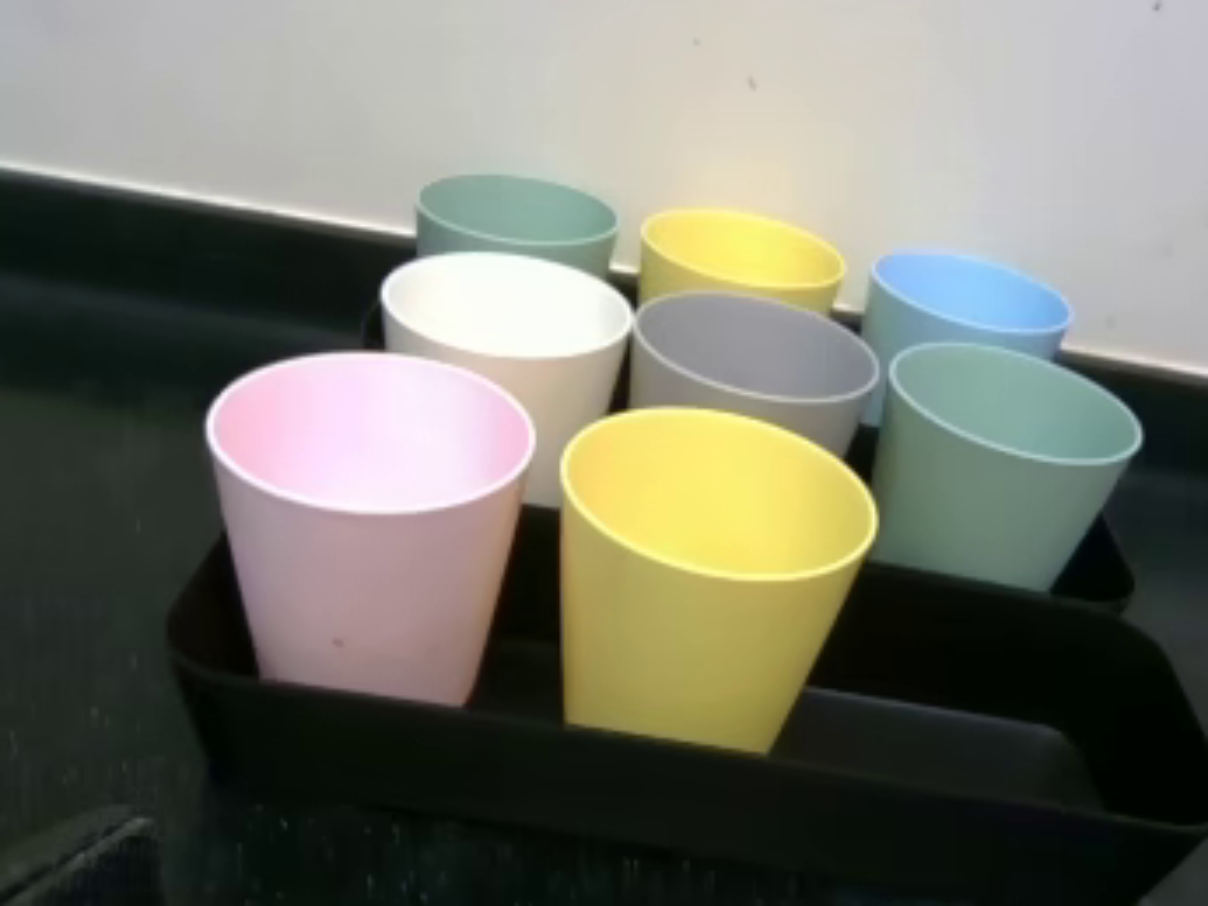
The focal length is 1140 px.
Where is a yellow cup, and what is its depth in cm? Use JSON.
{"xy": [719, 519], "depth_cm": 30.4}
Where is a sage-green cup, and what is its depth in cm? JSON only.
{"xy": [985, 463], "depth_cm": 31.7}
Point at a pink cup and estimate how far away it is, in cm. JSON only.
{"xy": [369, 442], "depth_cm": 30.1}
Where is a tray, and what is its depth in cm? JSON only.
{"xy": [954, 669], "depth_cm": 34.2}
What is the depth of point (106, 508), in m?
0.374
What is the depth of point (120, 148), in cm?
46.7
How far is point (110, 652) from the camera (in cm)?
32.0
